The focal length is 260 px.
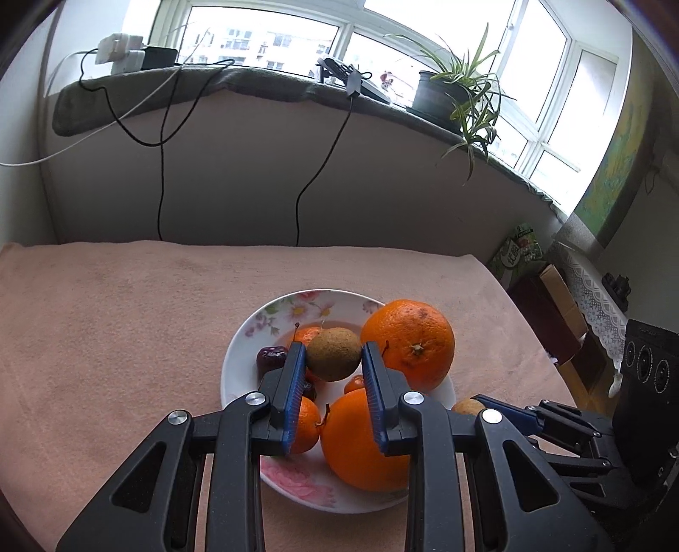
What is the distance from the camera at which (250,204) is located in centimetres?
38.7

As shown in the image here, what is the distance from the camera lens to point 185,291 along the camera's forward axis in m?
0.217

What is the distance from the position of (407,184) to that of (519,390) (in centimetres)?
39.8

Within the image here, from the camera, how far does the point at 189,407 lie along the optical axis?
149 millimetres

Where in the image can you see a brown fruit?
[333,355]

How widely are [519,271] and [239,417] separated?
34.37 inches

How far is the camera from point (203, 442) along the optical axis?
0.063 metres

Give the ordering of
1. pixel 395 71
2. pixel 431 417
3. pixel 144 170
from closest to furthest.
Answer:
pixel 431 417
pixel 144 170
pixel 395 71

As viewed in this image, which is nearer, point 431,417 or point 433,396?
point 431,417

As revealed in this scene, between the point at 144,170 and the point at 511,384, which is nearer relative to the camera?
the point at 511,384

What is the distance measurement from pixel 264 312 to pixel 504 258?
2.703ft

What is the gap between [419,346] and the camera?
0.539ft

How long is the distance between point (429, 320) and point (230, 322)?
16.1cm

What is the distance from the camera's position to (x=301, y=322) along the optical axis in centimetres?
21.2

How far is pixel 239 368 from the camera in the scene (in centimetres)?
15.9

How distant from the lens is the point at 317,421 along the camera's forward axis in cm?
13.7

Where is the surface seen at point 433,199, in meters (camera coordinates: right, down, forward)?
(0.211, -0.177, 0.510)

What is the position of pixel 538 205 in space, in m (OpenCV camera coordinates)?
(0.681, -0.259, 0.648)
